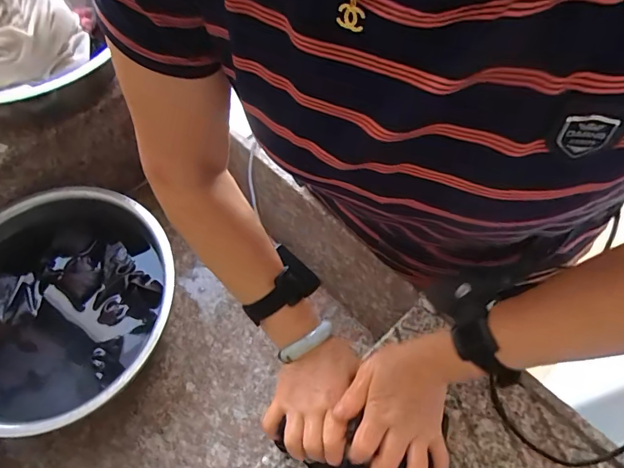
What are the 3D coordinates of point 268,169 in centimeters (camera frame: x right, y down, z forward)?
(-6.9, -9.3, 63.6)

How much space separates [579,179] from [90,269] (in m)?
0.616

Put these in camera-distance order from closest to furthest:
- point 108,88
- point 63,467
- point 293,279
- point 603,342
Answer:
1. point 603,342
2. point 293,279
3. point 63,467
4. point 108,88

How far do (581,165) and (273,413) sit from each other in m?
0.344

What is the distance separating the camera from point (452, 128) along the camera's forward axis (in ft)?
0.755

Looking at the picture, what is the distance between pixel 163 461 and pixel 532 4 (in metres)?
0.637

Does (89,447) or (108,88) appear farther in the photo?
(108,88)

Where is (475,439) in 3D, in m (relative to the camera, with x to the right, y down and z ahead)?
(0.165, 0.214, 0.447)

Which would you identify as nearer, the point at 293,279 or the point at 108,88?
the point at 293,279

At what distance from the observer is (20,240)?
64.2 centimetres

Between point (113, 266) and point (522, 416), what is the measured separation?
566mm

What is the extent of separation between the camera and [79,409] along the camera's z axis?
489mm

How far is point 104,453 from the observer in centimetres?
57.0

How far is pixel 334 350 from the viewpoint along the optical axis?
1.488 ft

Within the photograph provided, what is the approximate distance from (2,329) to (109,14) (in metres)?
0.505

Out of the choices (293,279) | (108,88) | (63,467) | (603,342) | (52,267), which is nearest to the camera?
(603,342)

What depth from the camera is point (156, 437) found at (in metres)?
0.580

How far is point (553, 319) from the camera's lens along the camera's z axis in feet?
1.170

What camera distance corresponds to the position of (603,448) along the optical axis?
1.410 feet

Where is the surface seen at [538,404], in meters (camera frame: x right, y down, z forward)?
(0.229, 0.177, 0.457)

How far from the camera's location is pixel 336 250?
617mm

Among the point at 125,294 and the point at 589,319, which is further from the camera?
the point at 125,294

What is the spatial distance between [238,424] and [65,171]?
0.526 metres
